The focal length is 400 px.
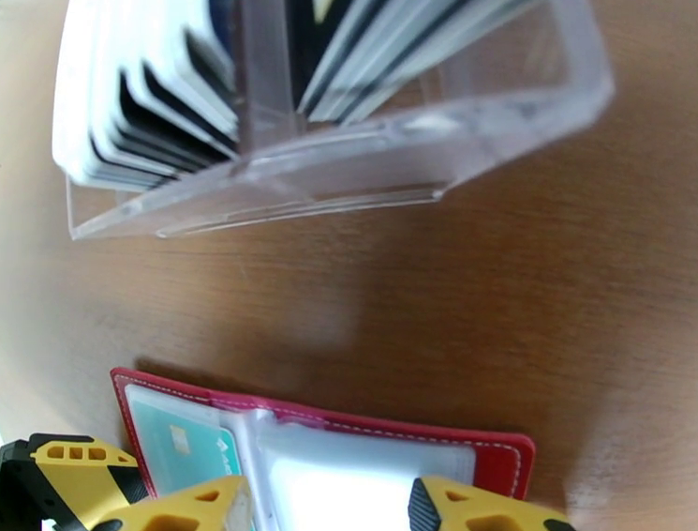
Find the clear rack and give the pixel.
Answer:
(351,176)

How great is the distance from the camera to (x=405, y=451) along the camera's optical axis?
9.6 centimetres

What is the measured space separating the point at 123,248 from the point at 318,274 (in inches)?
3.43

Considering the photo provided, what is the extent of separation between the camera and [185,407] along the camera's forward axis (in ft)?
0.40

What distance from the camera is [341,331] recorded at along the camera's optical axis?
0.10 metres

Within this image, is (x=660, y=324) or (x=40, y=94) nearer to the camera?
(x=660, y=324)

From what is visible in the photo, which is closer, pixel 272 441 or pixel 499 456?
pixel 499 456

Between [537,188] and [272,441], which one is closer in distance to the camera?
[537,188]

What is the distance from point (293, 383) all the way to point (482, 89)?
9.5 cm

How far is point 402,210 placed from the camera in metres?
0.09

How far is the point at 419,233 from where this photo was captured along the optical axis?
93 mm

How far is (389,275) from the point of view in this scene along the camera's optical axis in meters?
0.10

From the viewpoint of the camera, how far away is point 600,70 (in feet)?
0.23

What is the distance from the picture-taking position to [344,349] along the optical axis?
0.345 ft

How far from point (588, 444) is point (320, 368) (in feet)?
0.26

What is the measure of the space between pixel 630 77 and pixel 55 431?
366mm

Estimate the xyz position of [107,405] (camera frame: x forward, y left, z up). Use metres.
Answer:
(0.164, 0.124, -0.070)

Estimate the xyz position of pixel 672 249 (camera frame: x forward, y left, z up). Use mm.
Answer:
(69, -77, 5)
